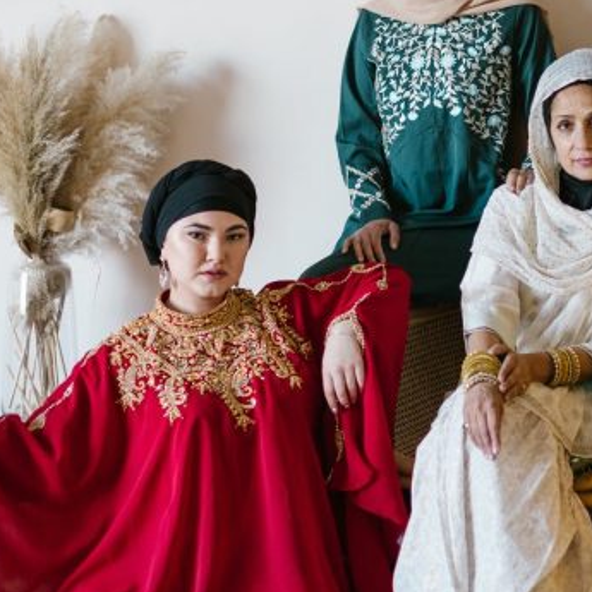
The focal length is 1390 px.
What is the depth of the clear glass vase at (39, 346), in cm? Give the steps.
Edges: (39, 260), (29, 413)
Real span ≈ 36.7 cm
Span in the image = √((39 - 29)² + (413 - 260)²) = 153 px
Depth = focal length × real span / span in the image = 1390 × 36.7 / 153 = 333.4 cm
